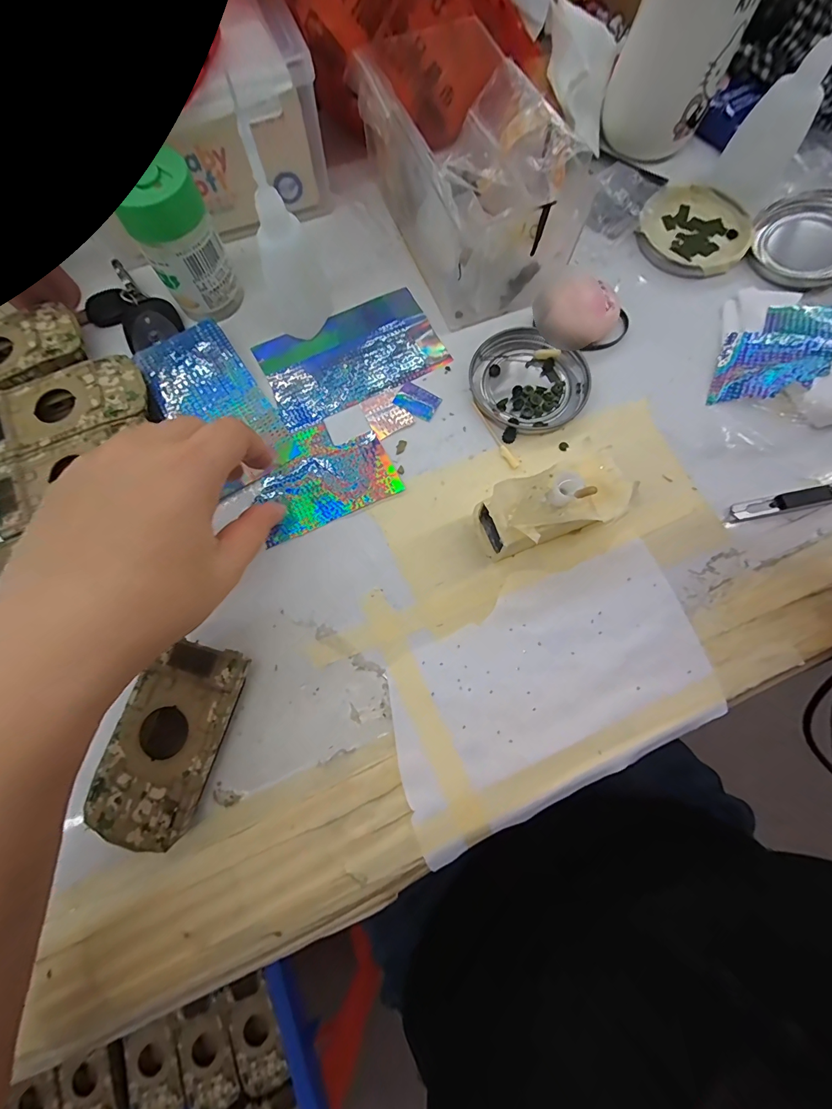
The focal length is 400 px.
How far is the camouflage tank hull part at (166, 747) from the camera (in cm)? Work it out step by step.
Opposite edges: (201, 645), (124, 849)
Actual size ~ 11.5 cm
Size in the image = sqrt((201 - 124)**2 + (849 - 645)**2) = 218 px
Depth = focal length * actual size / size in the image = 400 * 11.5 / 218 = 21.1 cm
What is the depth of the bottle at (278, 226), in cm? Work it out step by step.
Opposite edges: (228, 77), (322, 328)
Actual size ~ 16.1 cm
Size in the image = sqrt((322 - 228)**2 + (328 - 77)**2) = 268 px
Depth = focal length * actual size / size in the image = 400 * 16.1 / 268 = 24.0 cm
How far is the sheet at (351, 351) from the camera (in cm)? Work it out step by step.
Opposite edges: (272, 391), (429, 321)
Actual size ~ 12.2 cm
Size in the image = sqrt((429 - 272)**2 + (391 - 321)**2) = 172 px
Depth = focal length * actual size / size in the image = 400 * 12.2 / 172 = 28.4 cm
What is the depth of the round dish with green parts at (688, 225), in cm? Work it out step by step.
Opposite edges: (636, 231), (753, 231)
Actual size ~ 8.8 cm
Size in the image = 753 - 636 = 117 px
Depth = focal length * actual size / size in the image = 400 * 8.8 / 117 = 30.1 cm
